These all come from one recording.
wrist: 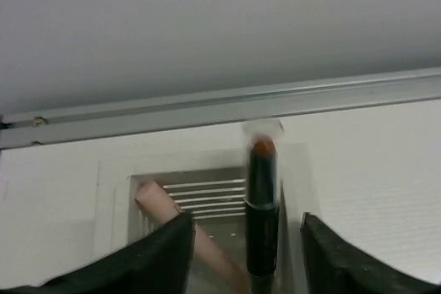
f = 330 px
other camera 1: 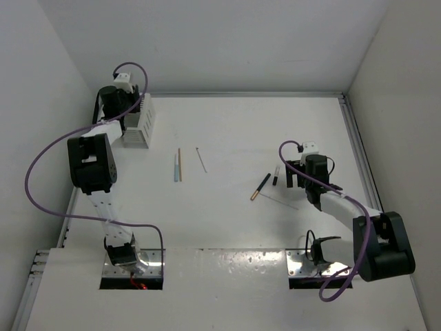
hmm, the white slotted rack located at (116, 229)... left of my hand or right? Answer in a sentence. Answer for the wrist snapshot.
I'm going with left.
